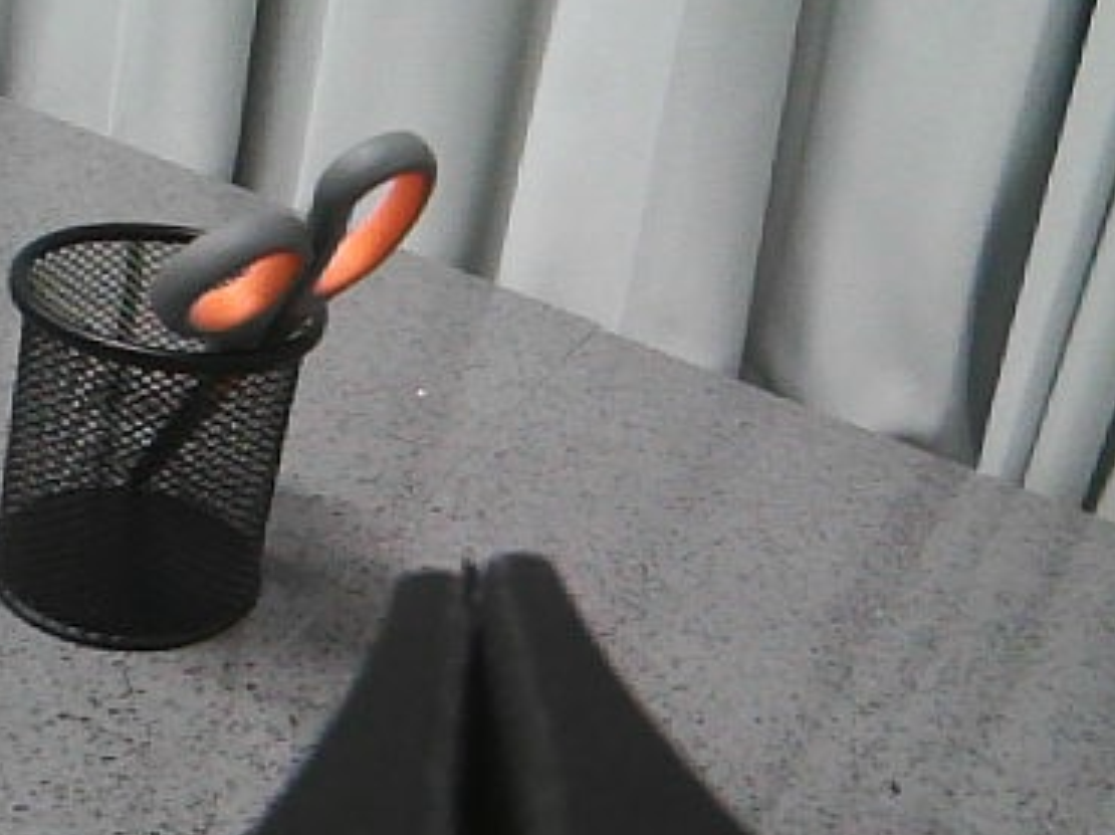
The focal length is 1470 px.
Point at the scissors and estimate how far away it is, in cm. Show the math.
Location: (245, 281)
Endpoints: (172, 328), (434, 174)
Span in the image = √((434 - 172)² + (328 - 174)²) = 304 px
Physical span ≈ 7.3 cm
Distance from the camera = focal length · physical span / span in the image = 1470 · 7.3 / 304 = 35.3 cm
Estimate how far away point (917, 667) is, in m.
0.51
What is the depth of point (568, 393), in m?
0.64
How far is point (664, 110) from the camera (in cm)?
66.3
